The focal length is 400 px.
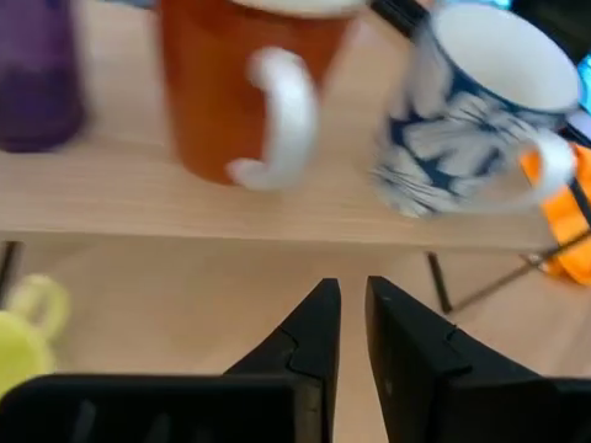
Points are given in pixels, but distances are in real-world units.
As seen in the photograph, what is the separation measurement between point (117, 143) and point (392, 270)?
28.4 cm

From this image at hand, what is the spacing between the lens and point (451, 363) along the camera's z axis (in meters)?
0.059

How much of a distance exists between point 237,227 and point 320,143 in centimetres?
8.9

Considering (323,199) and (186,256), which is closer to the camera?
(323,199)

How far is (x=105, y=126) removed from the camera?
0.240 metres

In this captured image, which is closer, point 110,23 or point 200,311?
point 110,23

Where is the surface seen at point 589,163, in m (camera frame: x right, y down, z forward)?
(0.382, -0.076, 0.505)

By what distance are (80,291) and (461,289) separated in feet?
1.189

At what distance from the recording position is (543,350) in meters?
0.404

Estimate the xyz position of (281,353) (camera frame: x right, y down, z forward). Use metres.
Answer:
(-0.002, 0.021, 0.063)

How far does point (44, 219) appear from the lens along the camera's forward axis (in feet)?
0.662

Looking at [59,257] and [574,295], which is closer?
[59,257]

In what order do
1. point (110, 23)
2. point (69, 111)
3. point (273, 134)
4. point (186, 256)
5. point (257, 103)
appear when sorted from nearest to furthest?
point (273, 134)
point (257, 103)
point (69, 111)
point (110, 23)
point (186, 256)

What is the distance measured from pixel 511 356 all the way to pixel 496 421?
0.417 metres

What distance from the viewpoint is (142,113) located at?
0.251 m

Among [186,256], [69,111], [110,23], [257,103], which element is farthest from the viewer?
[186,256]

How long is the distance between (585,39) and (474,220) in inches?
15.02

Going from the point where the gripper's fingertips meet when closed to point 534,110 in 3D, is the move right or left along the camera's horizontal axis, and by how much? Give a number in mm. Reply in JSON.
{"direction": "right", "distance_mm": 91}

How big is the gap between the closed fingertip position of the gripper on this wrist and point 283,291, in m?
0.265

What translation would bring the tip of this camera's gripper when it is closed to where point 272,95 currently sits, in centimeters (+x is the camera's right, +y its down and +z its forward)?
(-2.1, -6.7, 4.0)

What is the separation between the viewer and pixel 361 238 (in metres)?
0.241

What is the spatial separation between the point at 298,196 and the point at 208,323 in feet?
0.510

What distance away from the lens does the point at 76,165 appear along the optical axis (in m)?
0.222

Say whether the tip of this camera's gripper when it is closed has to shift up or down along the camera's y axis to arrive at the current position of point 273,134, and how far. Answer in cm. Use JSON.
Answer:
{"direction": "up", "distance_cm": 5.3}

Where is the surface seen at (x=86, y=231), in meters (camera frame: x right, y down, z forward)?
(-0.106, 0.005, 0.204)

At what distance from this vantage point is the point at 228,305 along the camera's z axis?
0.349 metres

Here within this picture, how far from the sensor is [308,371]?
5.8cm
